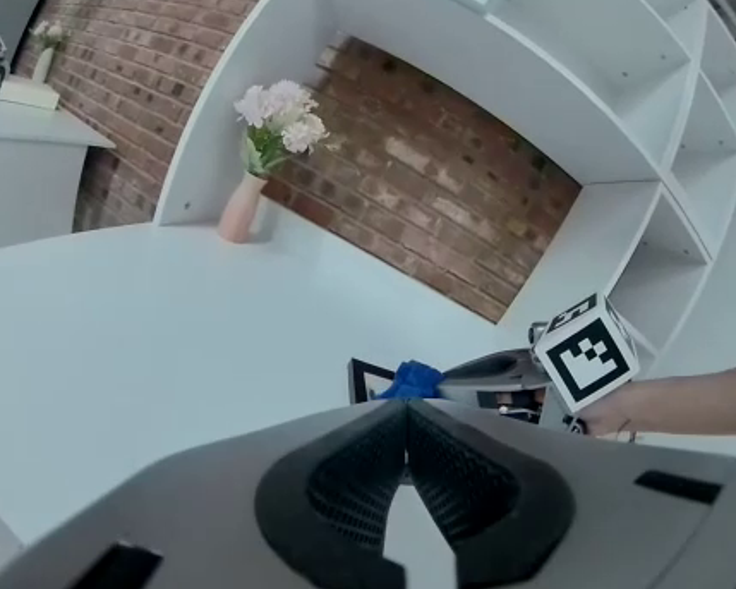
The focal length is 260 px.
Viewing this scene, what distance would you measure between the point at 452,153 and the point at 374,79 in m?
0.27

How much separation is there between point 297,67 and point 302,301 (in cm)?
46.8

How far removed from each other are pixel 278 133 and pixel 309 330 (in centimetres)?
29.2

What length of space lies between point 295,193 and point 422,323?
1.483 feet

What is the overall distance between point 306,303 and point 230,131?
1.075 feet

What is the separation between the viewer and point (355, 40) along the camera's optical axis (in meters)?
0.48

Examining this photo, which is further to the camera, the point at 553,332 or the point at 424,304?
the point at 424,304

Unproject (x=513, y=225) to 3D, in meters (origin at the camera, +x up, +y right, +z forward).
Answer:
(0.177, 0.380, 0.598)

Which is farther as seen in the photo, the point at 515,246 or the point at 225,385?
the point at 515,246

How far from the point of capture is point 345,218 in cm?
63.5

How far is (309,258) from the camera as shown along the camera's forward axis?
585 mm

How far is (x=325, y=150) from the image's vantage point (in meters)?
0.58

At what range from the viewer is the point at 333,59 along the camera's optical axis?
50.4 centimetres

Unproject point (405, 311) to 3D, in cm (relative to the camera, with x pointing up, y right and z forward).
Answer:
(-4.1, 8.8, 60.9)

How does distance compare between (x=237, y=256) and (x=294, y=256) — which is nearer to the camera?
(x=237, y=256)

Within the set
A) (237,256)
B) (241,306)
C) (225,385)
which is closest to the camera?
(225,385)

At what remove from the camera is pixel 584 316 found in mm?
162

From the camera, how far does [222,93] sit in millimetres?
314

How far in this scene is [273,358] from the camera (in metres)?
0.28

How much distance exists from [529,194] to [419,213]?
0.985ft

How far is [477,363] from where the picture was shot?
0.903 feet

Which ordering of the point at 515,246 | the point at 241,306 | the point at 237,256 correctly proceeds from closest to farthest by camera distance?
the point at 241,306, the point at 237,256, the point at 515,246

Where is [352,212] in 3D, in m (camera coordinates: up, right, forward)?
(0.204, -0.041, 0.628)
